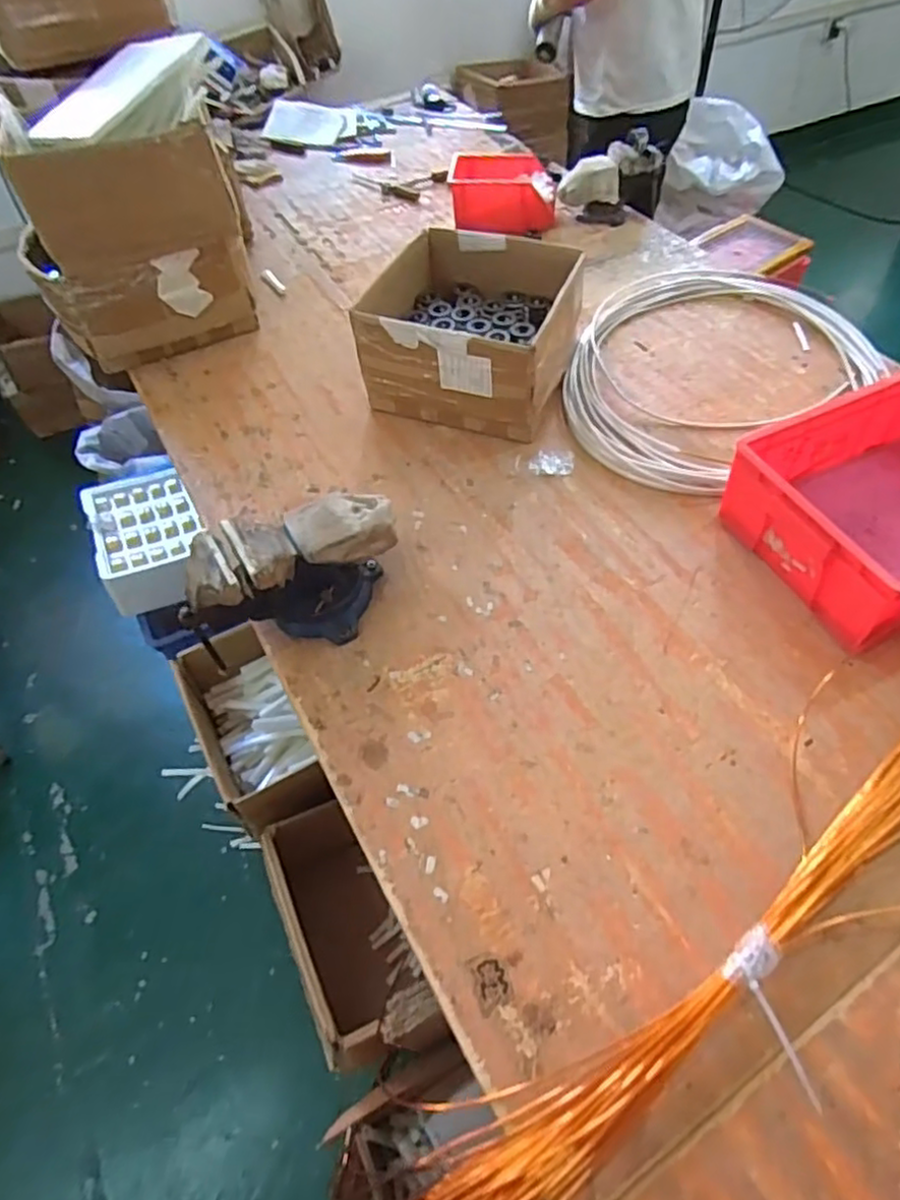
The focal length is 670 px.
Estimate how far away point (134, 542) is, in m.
1.39
